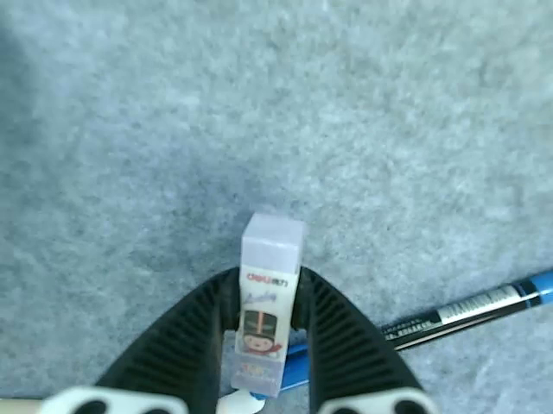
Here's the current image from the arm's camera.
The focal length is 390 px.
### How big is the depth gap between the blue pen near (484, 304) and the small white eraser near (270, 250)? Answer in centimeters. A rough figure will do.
3 cm

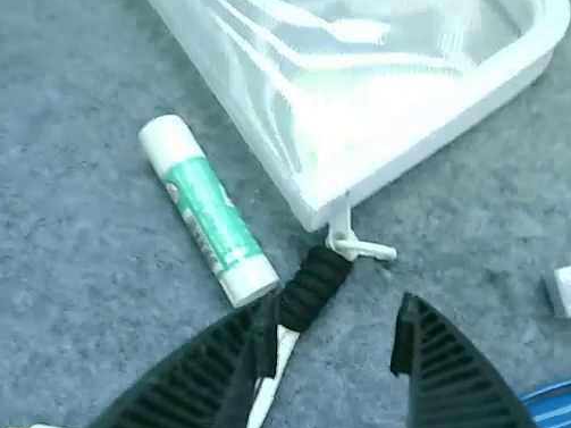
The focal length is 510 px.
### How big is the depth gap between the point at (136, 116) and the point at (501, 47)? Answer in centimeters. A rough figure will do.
3 cm

